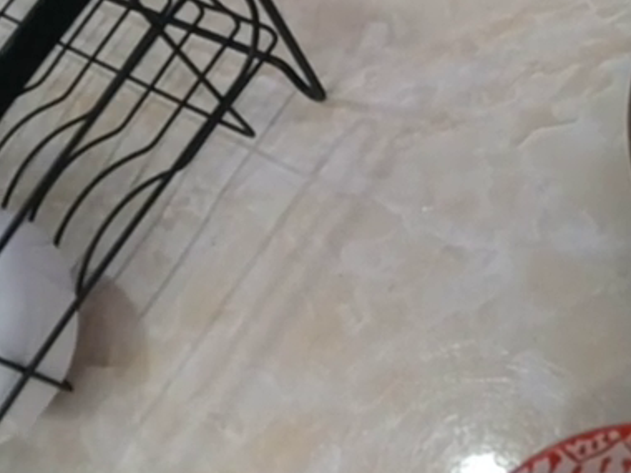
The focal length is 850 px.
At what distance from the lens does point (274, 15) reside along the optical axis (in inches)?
13.66

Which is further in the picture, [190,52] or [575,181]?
[190,52]

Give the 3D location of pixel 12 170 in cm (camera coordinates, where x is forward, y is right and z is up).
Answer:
(46.3, -17.0, 3.7)

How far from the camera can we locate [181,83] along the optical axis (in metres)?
0.434

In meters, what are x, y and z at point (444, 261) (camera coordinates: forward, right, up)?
(0.328, 0.050, -0.010)

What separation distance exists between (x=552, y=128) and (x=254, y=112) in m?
0.145

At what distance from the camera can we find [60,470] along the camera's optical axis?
36.2 centimetres

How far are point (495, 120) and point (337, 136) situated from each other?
0.236 ft

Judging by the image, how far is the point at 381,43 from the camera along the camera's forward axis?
1.278 feet

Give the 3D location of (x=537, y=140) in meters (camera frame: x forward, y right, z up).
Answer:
(0.333, 0.089, 0.039)

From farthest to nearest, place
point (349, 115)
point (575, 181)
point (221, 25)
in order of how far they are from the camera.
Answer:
point (221, 25) → point (349, 115) → point (575, 181)

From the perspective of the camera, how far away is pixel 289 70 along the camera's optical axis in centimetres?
39.4

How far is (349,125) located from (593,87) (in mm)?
108

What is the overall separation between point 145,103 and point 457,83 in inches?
6.69

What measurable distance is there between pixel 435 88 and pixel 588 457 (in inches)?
7.45

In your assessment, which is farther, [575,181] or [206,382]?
[206,382]

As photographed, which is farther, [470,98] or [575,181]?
[470,98]

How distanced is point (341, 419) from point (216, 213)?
11.9cm

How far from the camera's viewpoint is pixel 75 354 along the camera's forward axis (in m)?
0.386

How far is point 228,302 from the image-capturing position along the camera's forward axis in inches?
14.28

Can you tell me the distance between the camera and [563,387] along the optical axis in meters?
0.287

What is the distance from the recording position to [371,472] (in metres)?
0.304

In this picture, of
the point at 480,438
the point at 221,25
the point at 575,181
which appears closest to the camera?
the point at 480,438
